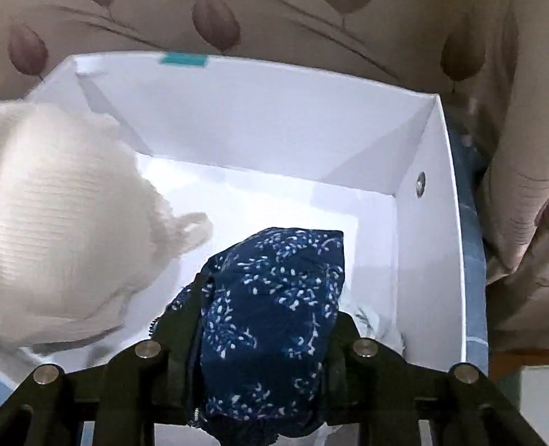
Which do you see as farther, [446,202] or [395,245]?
[395,245]

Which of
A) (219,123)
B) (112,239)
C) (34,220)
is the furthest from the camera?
(219,123)

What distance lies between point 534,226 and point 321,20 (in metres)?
0.291

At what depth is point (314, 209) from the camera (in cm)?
29.6

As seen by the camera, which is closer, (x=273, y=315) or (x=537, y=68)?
(x=273, y=315)

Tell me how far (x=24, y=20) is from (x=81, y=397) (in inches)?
20.38

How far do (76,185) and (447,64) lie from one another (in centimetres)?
39.1

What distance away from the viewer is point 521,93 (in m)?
0.183

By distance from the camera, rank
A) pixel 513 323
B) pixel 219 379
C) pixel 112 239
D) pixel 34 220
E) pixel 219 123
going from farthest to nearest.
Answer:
pixel 513 323
pixel 219 123
pixel 112 239
pixel 34 220
pixel 219 379

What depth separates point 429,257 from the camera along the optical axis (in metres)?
0.190

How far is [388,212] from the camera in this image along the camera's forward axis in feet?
0.961

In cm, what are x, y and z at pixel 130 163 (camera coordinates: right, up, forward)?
(-9.2, 3.7, 20.3)

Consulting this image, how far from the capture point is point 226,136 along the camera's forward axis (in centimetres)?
28.3

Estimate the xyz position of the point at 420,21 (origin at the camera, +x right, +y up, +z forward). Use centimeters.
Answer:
(15.5, 20.3, 28.7)

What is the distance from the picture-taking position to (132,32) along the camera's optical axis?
0.384 metres

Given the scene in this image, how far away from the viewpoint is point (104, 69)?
0.803 feet

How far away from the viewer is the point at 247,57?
0.396 m

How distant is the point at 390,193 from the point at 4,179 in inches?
11.52

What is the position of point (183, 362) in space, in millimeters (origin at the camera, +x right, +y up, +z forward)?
(-22, -35, 78)

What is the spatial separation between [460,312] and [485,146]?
1.094 feet

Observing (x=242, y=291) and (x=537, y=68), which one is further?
(x=537, y=68)

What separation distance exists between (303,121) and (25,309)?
0.747 feet

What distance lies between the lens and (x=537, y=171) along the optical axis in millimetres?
194
